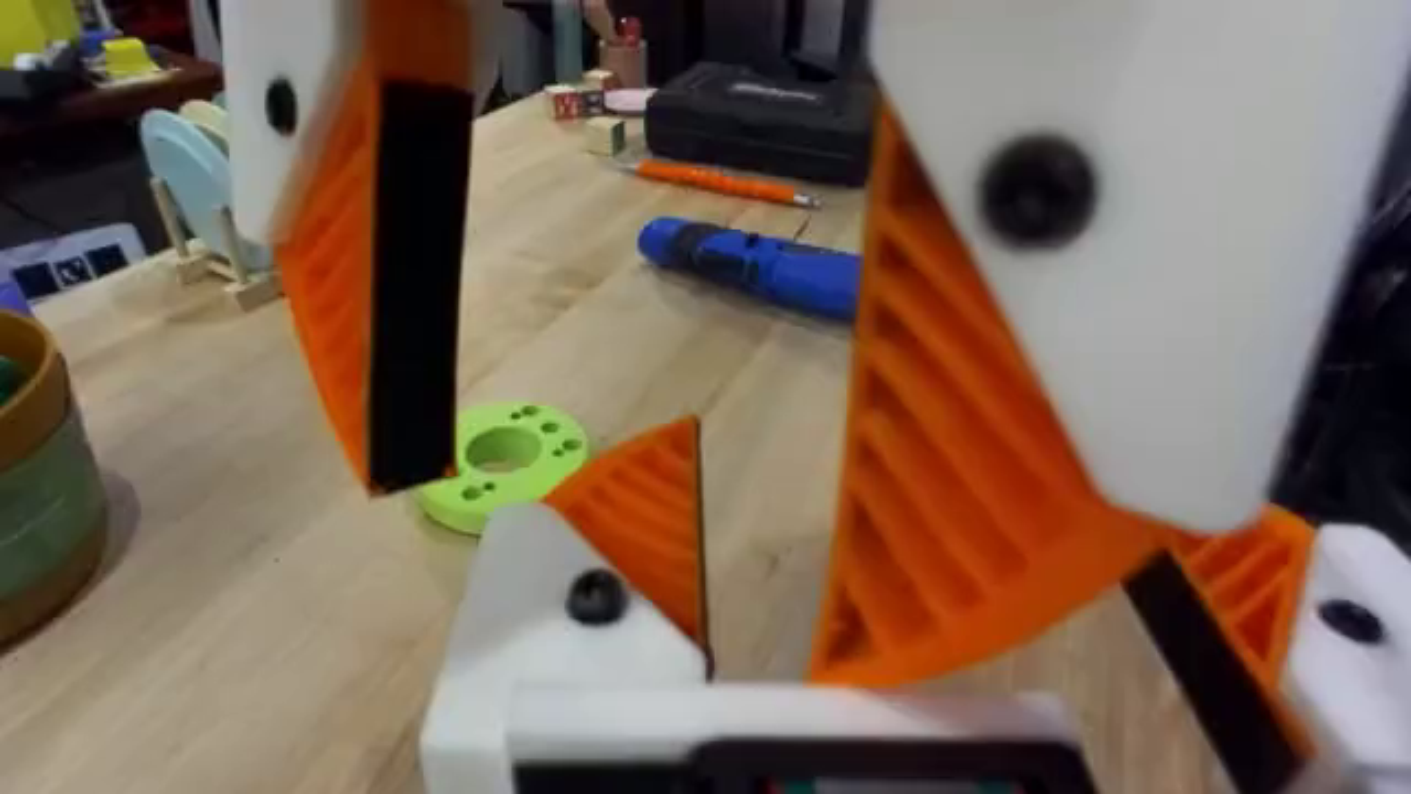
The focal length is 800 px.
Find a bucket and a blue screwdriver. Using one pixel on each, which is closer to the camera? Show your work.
Bucket: pixel (34, 486), depth ≈ 31.1 cm
Blue screwdriver: pixel (750, 263), depth ≈ 56.8 cm
Depths: 31.1 < 56.8
Closer to the camera: bucket
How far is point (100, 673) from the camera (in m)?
0.317
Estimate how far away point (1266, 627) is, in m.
0.115
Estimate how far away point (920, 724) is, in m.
0.088
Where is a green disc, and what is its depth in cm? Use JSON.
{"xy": [503, 462], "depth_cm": 42.8}
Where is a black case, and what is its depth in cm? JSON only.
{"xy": [772, 115], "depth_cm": 76.6}
